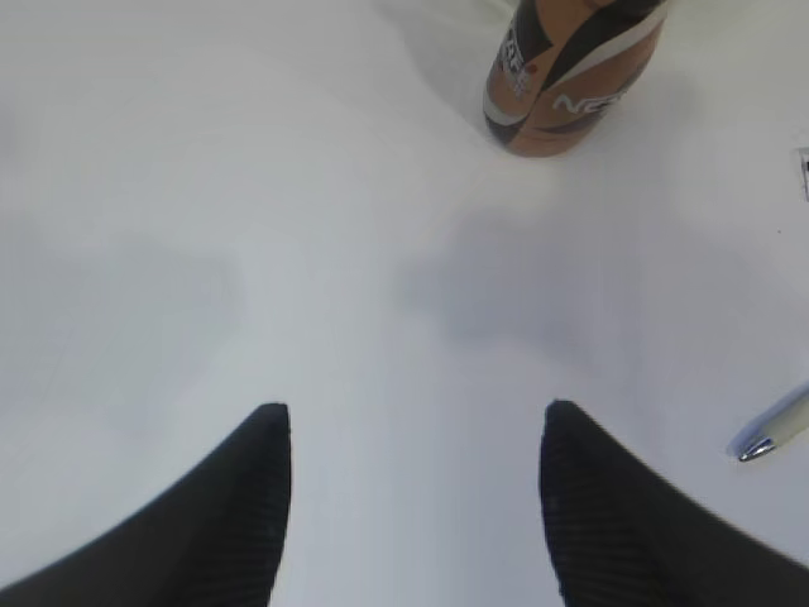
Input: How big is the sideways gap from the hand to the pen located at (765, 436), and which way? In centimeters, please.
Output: right 16.8
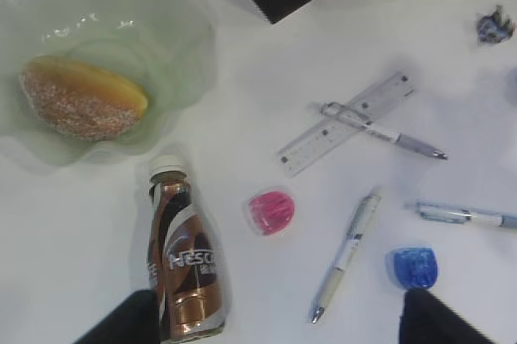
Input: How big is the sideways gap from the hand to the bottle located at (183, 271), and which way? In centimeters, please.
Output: left 7.6
